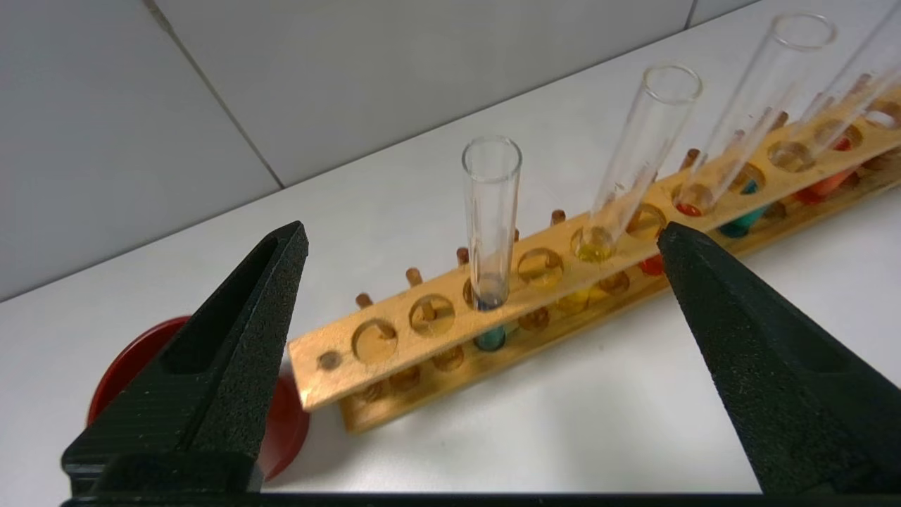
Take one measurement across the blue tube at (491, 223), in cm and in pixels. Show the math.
Physical size ~ 1.7 cm
Edge pixels: (467, 223), (514, 223)
Size in pixels = 514 - 467 = 47 px
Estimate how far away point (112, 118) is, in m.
0.294
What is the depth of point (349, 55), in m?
0.320
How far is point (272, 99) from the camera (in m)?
0.325
